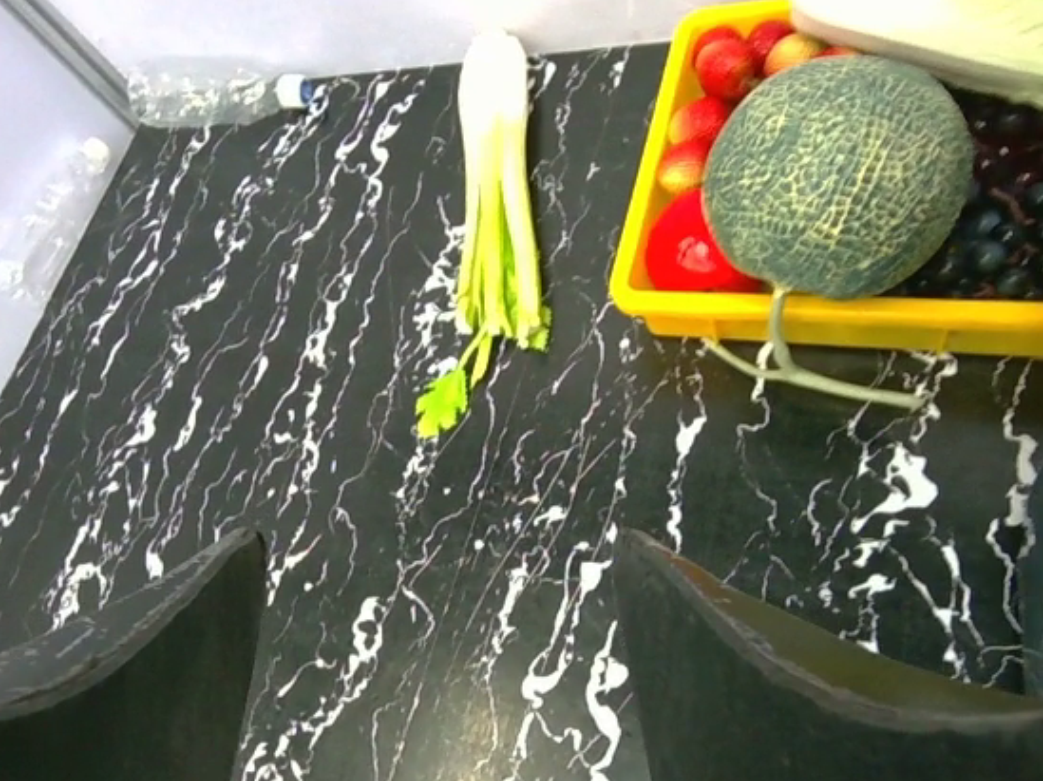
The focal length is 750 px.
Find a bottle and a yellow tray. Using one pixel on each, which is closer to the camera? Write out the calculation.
Bottle: at (173, 90), depth ≈ 82.1 cm
Yellow tray: at (929, 323), depth ≈ 38.8 cm
Depths: 38.8 < 82.1
Answer: yellow tray
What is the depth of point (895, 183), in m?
0.32
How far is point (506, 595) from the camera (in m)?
0.49
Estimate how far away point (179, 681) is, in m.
0.10
